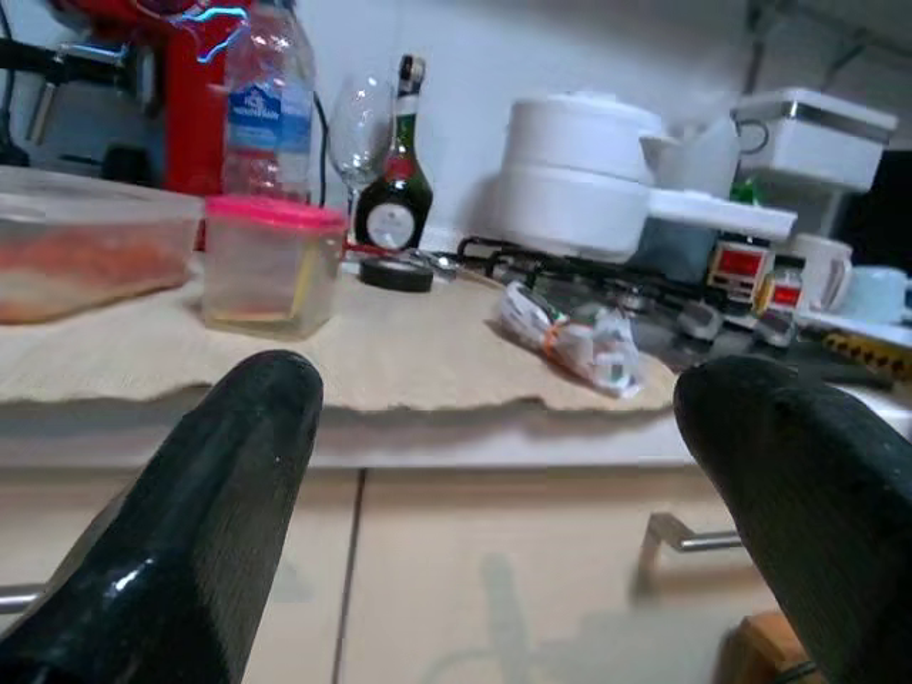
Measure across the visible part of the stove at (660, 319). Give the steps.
Actual size ~ 41.6 cm
Edge pixels: (460, 264), (891, 384)
Apparent size = sqrt((891 - 460)**2 + (384 - 264)**2) = 447 px
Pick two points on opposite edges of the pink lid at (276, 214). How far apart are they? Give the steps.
Actual size ~ 7.4 cm
Edge pixels: (207, 207), (345, 222)
Apparent size = sqrt((345 - 207)**2 + (222 - 207)**2) = 139 px
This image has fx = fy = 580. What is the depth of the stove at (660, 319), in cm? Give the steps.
Distance from the camera = focal length * actual size / apparent size = 580 * 41.6 / 447 = 54.0 cm
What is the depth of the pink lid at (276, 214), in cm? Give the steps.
Distance from the camera = focal length * actual size / apparent size = 580 * 7.4 / 139 = 30.9 cm
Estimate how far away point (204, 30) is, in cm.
50.0
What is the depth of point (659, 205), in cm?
69.5
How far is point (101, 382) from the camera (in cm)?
22.3
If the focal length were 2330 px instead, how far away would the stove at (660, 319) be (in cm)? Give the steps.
Distance from the camera = focal length * actual size / apparent size = 2330 * 41.6 / 447 = 216.8 cm
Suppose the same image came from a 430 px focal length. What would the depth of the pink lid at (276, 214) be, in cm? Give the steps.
Distance from the camera = focal length * actual size / apparent size = 430 * 7.4 / 139 = 22.9 cm
